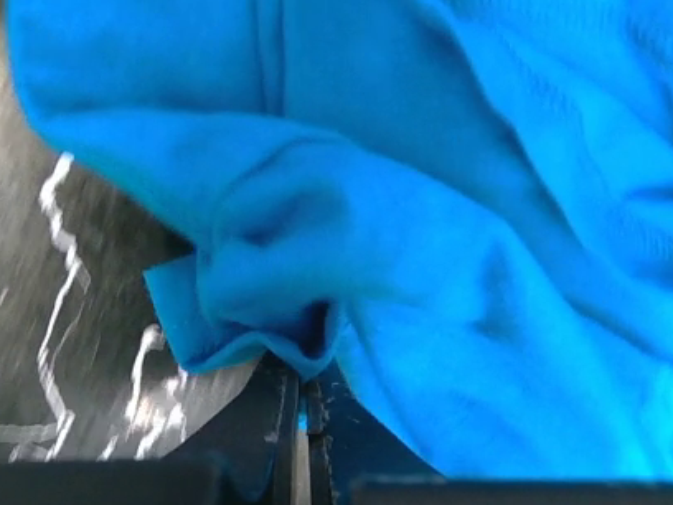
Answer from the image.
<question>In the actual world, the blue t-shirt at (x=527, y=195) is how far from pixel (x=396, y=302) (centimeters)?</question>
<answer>About 4.0 cm.</answer>
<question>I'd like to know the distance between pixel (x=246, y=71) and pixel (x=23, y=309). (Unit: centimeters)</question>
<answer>About 7.0 cm.</answer>
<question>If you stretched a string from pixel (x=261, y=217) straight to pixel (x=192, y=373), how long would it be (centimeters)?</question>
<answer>About 4.4 cm.</answer>
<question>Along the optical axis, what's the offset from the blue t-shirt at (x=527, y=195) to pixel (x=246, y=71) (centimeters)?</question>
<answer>About -2.0 cm.</answer>
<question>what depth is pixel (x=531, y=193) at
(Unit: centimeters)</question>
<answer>About 15.3 cm.</answer>
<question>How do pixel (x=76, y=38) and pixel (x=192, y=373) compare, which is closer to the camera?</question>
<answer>Pixel (x=76, y=38).</answer>
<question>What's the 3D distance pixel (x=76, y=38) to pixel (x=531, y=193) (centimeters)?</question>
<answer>About 10.4 cm.</answer>
